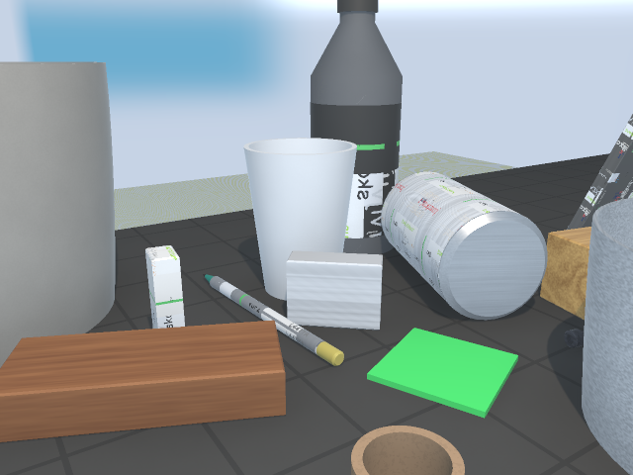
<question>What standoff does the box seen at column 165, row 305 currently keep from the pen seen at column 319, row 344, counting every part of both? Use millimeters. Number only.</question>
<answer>47</answer>
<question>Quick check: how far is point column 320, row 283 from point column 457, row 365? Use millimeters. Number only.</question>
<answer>85</answer>
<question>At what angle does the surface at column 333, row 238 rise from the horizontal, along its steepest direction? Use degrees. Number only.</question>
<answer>83</answer>
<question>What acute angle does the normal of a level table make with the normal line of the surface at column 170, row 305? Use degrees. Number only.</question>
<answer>90</answer>
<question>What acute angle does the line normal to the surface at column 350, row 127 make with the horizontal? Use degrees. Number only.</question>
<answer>0</answer>
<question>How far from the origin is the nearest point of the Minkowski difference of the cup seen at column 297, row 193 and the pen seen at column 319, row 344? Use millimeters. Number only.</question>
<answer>17</answer>
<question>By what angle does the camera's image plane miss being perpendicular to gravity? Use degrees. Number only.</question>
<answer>72</answer>
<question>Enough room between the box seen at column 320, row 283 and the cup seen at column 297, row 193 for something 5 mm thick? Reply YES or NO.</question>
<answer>YES.</answer>
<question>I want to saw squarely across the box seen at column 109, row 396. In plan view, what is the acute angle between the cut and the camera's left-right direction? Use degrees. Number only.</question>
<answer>81</answer>
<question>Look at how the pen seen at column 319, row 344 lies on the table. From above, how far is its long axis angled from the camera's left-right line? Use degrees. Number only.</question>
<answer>52</answer>
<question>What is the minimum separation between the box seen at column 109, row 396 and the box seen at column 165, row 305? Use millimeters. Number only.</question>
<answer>6</answer>
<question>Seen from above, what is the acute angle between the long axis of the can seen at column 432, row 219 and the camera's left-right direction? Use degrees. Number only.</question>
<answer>80</answer>
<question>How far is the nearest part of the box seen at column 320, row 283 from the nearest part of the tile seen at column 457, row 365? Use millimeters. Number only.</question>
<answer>17</answer>
